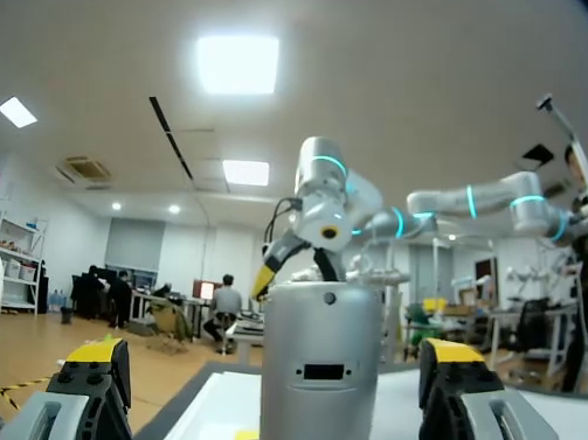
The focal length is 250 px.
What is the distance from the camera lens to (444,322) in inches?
76.57

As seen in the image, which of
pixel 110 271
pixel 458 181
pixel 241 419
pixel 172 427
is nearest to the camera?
pixel 172 427

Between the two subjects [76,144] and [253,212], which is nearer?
[76,144]

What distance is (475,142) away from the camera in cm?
219.0

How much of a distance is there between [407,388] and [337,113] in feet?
7.53

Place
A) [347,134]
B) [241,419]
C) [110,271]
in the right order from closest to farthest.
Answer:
[241,419], [347,134], [110,271]

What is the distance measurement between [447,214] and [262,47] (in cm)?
161.5

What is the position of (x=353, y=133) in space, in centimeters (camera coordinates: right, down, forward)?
(64.2, -92.8, 249.1)

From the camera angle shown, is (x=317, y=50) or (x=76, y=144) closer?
(x=317, y=50)

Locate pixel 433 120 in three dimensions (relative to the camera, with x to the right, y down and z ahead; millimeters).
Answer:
(1405, -1017, 2071)

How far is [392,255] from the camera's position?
90.44 inches

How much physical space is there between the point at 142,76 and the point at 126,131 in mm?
953

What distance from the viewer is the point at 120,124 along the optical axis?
84.68 inches

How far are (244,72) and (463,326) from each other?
9.182 feet

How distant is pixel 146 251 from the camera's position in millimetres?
4633

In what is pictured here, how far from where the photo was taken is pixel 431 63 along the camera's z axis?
4.753ft

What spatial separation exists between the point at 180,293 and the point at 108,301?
159.0cm

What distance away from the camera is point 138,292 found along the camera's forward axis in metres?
4.12

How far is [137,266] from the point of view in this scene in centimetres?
449.5

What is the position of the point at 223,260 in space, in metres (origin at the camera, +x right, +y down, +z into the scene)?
(-1.422, 0.826, 4.850)

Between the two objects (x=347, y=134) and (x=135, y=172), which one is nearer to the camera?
(x=347, y=134)

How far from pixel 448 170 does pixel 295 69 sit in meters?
2.39

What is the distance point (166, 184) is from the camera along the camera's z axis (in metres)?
3.67
